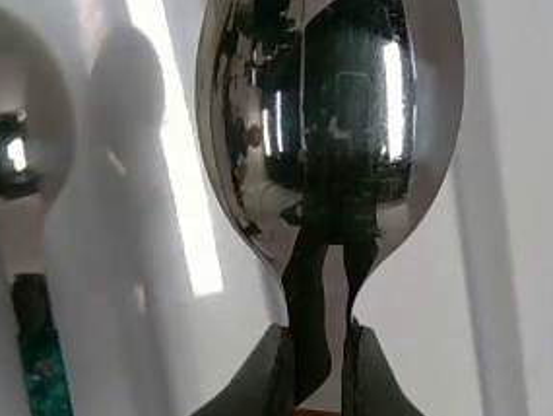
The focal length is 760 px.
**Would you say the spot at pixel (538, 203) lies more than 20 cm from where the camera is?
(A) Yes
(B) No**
A

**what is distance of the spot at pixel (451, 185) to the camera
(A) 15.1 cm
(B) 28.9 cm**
B

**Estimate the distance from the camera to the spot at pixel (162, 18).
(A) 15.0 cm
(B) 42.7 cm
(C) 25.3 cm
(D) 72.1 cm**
C

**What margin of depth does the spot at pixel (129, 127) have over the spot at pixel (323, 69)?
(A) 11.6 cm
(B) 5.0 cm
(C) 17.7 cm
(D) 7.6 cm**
A

